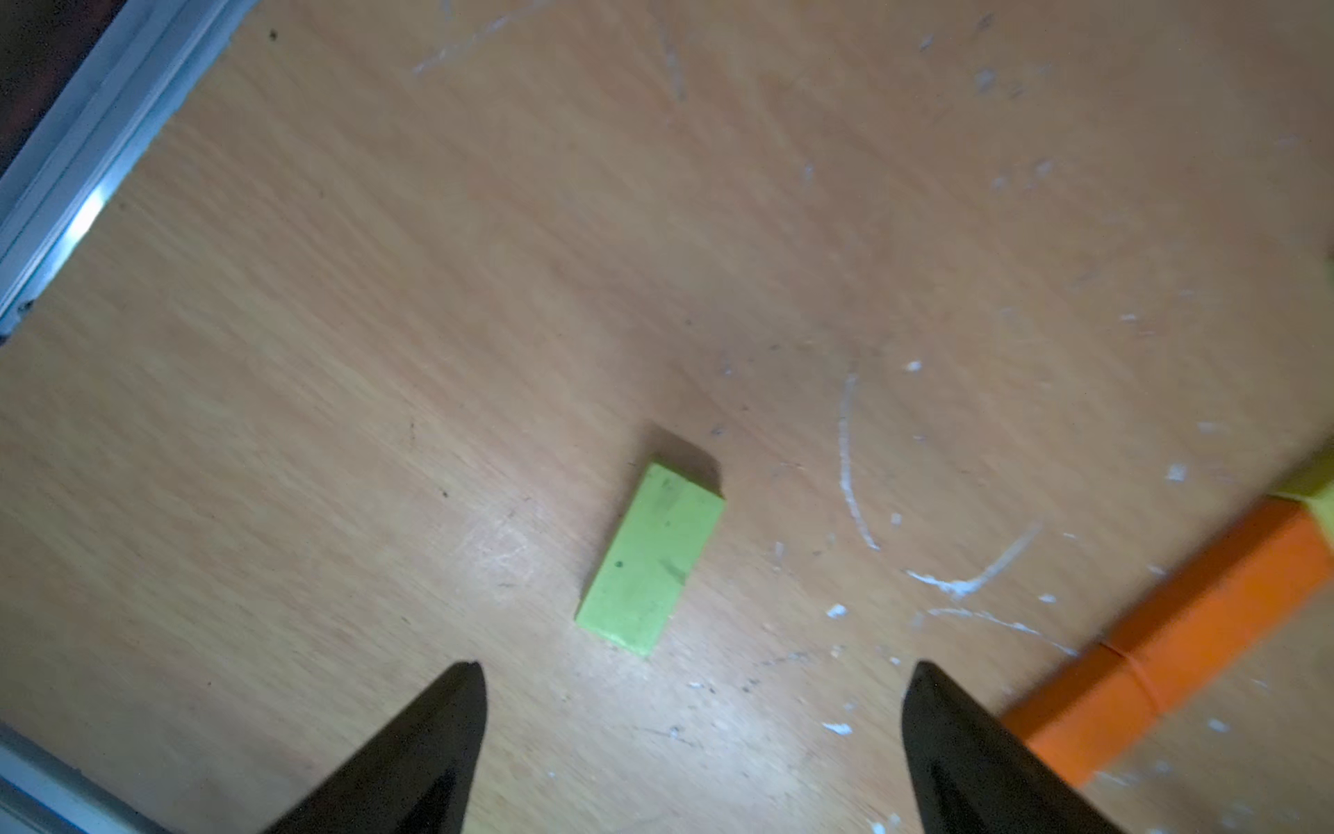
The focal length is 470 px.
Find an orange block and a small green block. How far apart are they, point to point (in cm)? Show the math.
Orange block: pixel (1091, 710), depth ≈ 18.5 cm
Small green block: pixel (674, 511), depth ≈ 16.5 cm
Offset across the image ≈ 18.2 cm
Depth offset = 18.5 − 16.5 = 2.0 cm
Total distance = √(offset across the image² + depth offset²) = √(18.2² + 2.0²) = 18.3 cm
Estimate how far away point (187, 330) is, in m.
0.161
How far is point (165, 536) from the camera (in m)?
0.166
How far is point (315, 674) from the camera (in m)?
0.175
